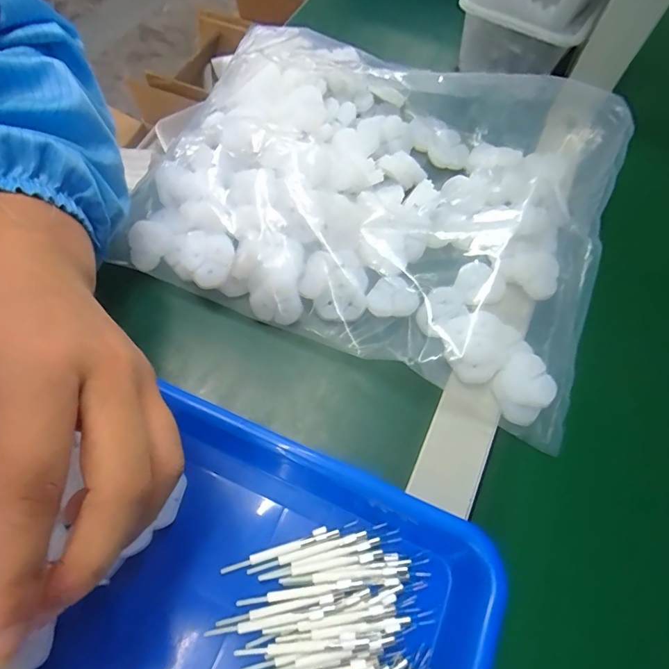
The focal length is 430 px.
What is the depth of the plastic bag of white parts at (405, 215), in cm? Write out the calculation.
Edges: (160, 124), (588, 307)
Actual size ≈ 36.4 cm
Apparent size = √((588 - 160)² + (307 - 124)²) = 465 px
Depth = focal length × actual size / apparent size = 430 × 36.4 / 465 = 33.7 cm
